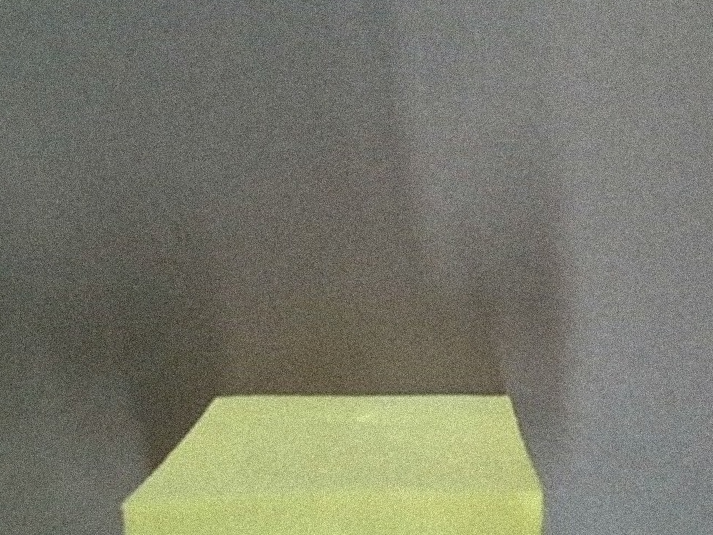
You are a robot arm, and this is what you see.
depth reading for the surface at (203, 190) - 17.4 cm.
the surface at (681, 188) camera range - 17.1 cm.
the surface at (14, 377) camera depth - 18.0 cm.
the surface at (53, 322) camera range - 17.8 cm.
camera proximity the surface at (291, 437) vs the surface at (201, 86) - The surface at (291, 437).
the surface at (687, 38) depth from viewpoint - 16.8 cm.
